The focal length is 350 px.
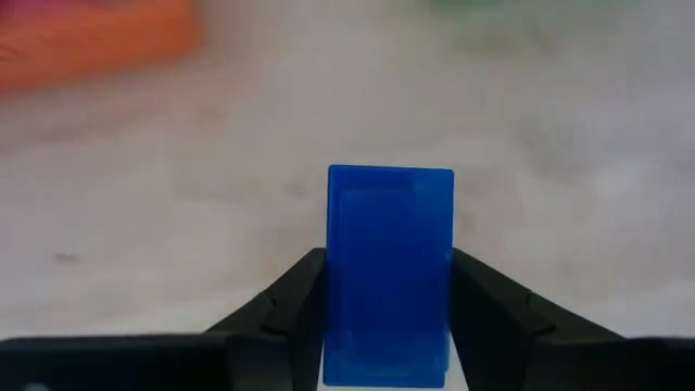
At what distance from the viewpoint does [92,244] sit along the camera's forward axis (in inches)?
6.37

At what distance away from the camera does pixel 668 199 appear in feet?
0.53

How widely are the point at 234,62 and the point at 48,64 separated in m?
0.08

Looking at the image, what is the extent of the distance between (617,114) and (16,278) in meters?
0.29

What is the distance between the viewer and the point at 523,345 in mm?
61

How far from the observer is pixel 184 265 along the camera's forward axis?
162 millimetres

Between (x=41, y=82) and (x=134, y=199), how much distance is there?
0.224 feet

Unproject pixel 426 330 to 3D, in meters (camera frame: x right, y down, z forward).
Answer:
(0.020, 0.035, 0.094)

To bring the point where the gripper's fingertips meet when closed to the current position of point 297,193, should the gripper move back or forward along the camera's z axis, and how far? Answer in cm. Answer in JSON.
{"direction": "forward", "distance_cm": 5.3}

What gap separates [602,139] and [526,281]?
2.97 inches

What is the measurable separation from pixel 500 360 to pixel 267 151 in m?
0.13

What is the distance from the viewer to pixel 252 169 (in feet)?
0.53

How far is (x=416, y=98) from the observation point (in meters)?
0.16

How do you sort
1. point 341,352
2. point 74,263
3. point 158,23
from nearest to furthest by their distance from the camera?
point 341,352, point 158,23, point 74,263

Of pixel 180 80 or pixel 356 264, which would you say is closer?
pixel 356 264

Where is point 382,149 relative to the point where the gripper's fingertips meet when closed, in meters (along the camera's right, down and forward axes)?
(0.005, -0.042, 0.053)

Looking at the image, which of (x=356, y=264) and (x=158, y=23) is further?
(x=158, y=23)

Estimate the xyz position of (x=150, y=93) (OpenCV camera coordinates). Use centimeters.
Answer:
(-9.3, -4.9, 16.2)

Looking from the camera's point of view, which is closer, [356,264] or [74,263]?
[356,264]

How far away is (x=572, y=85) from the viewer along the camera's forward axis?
0.16 metres

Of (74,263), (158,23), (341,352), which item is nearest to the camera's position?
(341,352)

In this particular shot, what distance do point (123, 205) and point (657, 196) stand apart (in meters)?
0.25

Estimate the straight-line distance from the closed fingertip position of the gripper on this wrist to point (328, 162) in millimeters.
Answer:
67

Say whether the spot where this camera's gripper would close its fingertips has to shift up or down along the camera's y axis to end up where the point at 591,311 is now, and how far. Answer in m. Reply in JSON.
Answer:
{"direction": "down", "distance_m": 0.033}

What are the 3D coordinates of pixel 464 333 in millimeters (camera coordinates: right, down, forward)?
(28, 33, 85)

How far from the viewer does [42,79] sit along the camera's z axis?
158 millimetres

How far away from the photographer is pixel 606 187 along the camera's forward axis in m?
0.16
